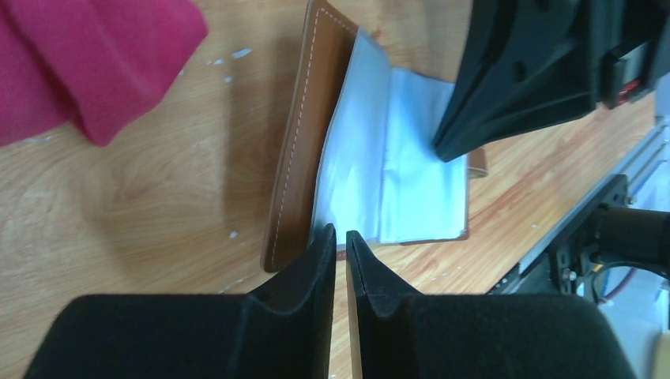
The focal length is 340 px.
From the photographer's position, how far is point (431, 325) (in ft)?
0.108

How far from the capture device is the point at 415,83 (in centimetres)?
19.4

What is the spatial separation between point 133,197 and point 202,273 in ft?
0.137

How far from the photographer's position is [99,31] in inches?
2.98

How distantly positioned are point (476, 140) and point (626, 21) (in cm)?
7.8

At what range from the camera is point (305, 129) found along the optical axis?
137mm

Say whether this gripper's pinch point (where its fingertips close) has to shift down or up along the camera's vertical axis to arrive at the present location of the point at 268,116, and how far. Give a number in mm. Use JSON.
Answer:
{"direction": "up", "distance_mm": 53}

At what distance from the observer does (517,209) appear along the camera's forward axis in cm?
29.1

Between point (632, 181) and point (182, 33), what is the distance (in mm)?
576

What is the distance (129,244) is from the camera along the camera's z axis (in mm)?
128

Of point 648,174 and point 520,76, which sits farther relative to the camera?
point 648,174

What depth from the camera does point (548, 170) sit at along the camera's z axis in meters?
0.318

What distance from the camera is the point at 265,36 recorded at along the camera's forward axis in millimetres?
151

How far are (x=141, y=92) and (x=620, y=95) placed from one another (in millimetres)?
192

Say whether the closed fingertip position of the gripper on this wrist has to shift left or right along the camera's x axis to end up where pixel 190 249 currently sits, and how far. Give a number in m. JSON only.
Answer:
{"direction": "left", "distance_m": 0.062}

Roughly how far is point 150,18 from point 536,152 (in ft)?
1.003

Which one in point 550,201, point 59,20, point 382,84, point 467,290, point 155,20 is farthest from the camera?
point 550,201

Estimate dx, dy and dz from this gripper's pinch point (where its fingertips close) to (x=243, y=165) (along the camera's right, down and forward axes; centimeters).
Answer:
(-4.2, -3.1, 0.1)

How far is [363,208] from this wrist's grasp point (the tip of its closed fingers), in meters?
0.028

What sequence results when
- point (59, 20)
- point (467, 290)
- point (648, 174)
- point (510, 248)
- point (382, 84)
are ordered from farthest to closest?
point (648, 174) > point (510, 248) > point (467, 290) > point (382, 84) > point (59, 20)

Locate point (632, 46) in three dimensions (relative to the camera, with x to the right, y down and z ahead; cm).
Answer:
(10.7, -5.3, 12.3)

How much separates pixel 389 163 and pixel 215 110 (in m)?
0.094

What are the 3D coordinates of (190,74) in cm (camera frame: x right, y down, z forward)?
(-6.0, -4.7, 13.5)

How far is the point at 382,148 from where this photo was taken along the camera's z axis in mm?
184

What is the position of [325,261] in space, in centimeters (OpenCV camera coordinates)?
(-0.5, 2.2, 11.1)

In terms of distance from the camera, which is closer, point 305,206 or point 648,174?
point 305,206

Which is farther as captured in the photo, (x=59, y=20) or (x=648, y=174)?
(x=648, y=174)
